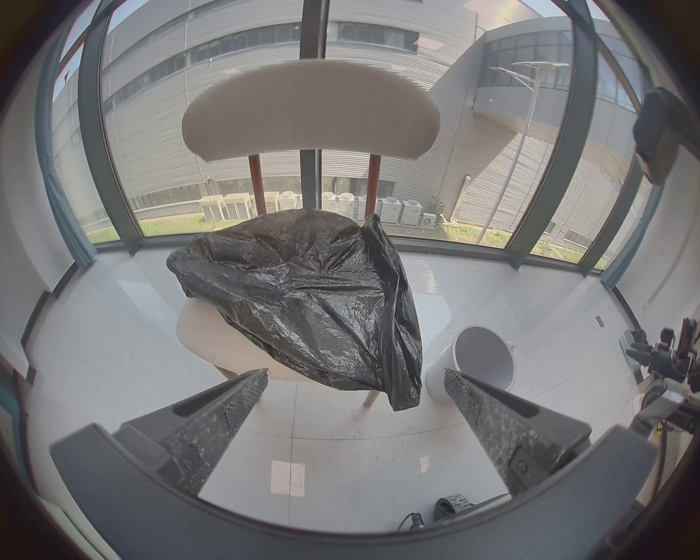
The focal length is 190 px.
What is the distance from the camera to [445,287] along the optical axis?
0.995 metres

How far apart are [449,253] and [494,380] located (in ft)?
2.964

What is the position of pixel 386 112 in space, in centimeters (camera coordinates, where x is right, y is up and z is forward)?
(6.2, 28.1, 24.9)

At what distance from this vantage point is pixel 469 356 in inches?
22.57

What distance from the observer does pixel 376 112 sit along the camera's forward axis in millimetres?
250

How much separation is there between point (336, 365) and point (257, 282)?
163mm

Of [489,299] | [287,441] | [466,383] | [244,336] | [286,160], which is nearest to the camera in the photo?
[466,383]

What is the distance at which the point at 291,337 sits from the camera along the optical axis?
0.192 m

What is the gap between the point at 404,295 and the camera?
0.904 ft

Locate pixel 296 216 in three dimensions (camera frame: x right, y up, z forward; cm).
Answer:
(-10.0, 12.3, 34.3)

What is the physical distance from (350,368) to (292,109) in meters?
0.389

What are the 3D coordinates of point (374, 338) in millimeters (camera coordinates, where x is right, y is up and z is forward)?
(32, -75, 241)

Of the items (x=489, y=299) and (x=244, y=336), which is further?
(x=489, y=299)

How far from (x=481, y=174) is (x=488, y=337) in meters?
0.888

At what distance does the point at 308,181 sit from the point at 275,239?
1.765 feet

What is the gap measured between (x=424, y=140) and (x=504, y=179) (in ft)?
3.352

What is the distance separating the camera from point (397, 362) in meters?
0.198

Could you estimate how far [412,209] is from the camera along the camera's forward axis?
1.009 meters

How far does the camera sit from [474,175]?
2.788 feet

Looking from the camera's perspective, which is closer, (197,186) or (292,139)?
(292,139)

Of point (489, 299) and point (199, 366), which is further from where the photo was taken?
point (489, 299)

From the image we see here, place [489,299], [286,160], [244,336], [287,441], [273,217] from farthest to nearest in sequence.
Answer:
1. [489,299]
2. [286,160]
3. [287,441]
4. [273,217]
5. [244,336]

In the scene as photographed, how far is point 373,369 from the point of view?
0.208 metres
